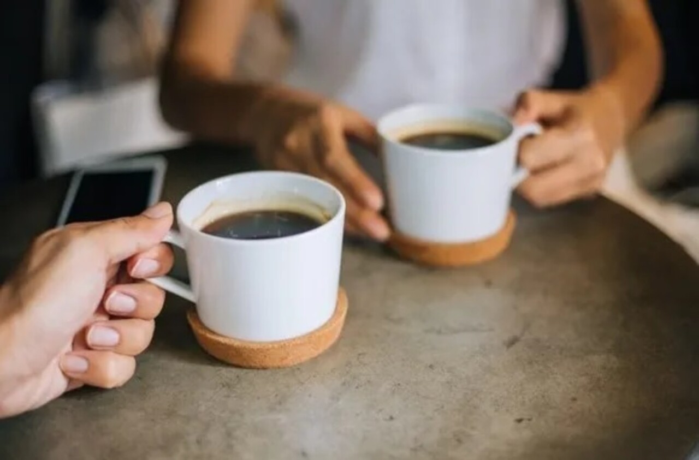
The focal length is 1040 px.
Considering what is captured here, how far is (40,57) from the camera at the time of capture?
1707 mm

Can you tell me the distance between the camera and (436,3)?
1191mm

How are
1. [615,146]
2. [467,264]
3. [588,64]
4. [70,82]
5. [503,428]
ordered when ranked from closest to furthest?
[503,428]
[467,264]
[615,146]
[588,64]
[70,82]

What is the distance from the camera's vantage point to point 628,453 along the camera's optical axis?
62cm

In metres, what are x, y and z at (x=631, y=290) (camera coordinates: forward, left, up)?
(0.79, -0.21, -0.05)

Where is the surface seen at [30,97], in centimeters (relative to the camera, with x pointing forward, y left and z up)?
(170, 52, 22)

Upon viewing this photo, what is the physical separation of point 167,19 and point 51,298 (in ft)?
4.15

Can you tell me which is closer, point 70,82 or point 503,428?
point 503,428

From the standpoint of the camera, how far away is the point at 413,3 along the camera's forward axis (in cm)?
119

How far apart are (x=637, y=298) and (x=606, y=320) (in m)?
0.04

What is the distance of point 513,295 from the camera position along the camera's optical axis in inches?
31.0

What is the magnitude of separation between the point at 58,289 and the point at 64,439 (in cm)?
9

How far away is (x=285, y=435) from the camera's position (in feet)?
2.08

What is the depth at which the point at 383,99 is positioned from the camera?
1255mm

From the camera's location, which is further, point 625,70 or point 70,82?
point 70,82

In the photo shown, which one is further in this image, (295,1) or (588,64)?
(588,64)

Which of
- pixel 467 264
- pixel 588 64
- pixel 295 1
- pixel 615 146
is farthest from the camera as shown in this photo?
pixel 588 64

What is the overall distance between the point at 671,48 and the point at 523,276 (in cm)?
76

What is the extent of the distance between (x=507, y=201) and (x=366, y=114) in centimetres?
45

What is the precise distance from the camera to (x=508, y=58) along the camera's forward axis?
1259 millimetres

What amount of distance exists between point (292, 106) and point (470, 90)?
0.37 meters

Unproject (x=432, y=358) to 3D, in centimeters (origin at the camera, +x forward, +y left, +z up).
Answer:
(71, -6, -9)

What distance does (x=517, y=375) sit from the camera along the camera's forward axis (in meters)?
0.69
